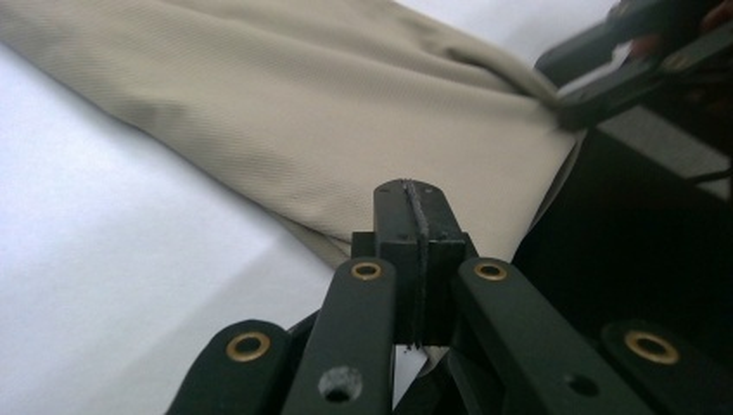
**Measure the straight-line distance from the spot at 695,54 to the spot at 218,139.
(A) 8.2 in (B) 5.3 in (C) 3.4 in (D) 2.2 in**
A

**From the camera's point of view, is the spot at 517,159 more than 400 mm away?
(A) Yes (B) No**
B

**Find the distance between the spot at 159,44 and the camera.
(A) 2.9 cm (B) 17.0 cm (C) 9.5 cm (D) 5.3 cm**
B

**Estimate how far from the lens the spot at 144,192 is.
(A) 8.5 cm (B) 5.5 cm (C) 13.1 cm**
C

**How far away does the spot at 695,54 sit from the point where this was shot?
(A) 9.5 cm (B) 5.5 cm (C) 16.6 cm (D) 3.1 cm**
C

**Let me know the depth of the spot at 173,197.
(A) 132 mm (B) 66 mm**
A

